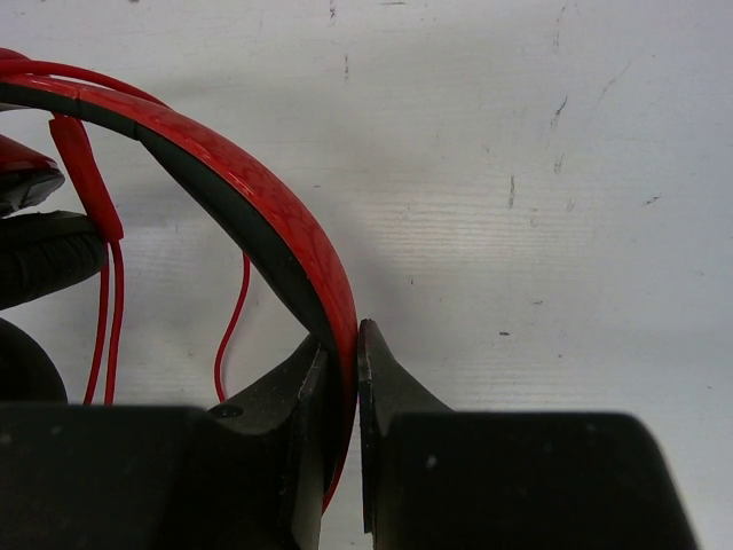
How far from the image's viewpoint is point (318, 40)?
0.766 feet

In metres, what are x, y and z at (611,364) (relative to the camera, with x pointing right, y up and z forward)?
(0.117, -0.040, 0.213)

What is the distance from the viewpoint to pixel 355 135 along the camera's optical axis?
23.1 centimetres

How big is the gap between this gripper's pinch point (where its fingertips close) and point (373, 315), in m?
0.083

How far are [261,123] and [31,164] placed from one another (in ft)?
0.413

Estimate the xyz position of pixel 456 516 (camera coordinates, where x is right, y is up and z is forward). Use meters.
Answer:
(0.007, -0.018, 0.034)

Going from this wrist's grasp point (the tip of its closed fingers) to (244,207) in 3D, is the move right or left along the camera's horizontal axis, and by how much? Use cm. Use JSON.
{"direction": "left", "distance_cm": 2.4}

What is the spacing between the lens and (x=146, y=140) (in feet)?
0.360

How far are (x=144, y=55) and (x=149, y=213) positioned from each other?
0.292 ft

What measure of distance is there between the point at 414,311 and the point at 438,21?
14.6 cm

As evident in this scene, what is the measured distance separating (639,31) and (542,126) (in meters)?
0.061

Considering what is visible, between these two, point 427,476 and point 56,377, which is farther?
point 56,377

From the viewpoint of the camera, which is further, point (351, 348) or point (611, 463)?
point (351, 348)

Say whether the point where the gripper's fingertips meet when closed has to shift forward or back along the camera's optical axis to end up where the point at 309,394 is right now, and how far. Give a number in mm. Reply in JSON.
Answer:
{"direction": "back", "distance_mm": 59}

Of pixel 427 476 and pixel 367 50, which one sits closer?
pixel 427 476

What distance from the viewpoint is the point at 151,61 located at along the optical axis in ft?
0.818

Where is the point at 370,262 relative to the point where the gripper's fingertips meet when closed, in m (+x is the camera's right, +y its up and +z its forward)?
(0.008, 0.026, 0.082)

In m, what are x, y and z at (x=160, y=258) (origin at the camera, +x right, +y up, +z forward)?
(-0.116, 0.013, 0.251)

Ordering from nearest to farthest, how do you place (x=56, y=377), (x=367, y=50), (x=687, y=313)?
(x=56, y=377) < (x=687, y=313) < (x=367, y=50)

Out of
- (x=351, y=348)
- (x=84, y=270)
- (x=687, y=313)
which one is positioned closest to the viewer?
(x=351, y=348)

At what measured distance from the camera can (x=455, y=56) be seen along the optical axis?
0.728 feet

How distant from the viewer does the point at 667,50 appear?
0.677 feet

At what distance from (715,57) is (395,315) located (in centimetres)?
18.9

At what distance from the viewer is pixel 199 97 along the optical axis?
0.245 m

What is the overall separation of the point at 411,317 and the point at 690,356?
0.131m

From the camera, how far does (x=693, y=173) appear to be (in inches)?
8.09

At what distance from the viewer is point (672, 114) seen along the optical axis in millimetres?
206
